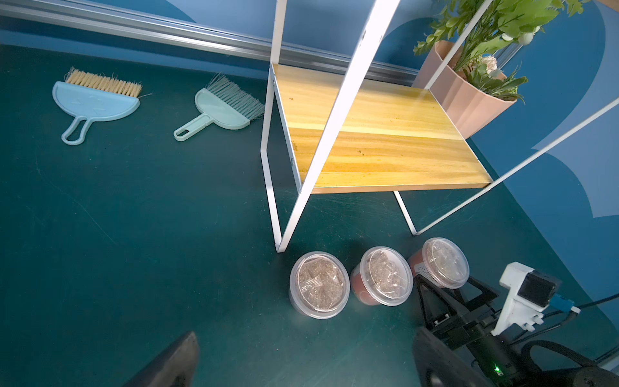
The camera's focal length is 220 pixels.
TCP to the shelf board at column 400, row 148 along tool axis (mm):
220
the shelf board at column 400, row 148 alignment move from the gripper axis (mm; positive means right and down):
124, -26
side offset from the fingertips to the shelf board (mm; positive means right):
124
